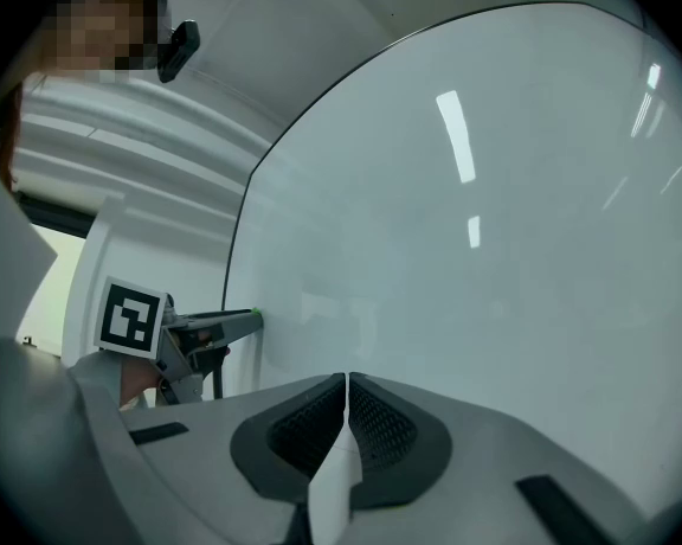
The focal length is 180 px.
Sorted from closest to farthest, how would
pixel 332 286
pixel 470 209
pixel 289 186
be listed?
pixel 470 209 → pixel 332 286 → pixel 289 186

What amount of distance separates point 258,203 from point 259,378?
37.3 centimetres

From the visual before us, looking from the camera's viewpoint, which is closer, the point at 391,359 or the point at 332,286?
the point at 391,359

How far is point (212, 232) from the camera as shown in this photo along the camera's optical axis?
99.0 cm

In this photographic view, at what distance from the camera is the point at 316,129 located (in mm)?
299

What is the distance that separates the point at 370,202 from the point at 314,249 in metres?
0.077

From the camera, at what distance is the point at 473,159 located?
0.100 meters

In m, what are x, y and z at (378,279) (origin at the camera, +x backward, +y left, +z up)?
(-0.131, -0.028, -0.005)

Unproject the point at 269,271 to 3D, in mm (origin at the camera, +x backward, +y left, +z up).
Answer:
(-258, 106, 1)

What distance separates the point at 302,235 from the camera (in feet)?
0.714

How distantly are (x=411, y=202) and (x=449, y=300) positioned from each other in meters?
0.078

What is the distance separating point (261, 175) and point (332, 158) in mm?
364

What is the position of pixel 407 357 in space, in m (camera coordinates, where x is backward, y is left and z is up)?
(-0.101, -0.042, -0.053)

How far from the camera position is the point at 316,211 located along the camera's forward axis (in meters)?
0.211

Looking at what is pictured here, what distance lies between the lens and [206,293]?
2.857ft

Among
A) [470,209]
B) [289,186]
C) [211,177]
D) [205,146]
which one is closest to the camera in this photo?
[470,209]

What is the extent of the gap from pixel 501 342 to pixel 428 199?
10.4cm

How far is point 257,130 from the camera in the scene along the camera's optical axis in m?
1.286

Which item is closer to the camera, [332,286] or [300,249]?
[332,286]

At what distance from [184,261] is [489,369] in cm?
121.5

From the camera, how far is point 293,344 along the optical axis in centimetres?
18.0

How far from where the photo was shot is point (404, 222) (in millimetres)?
128
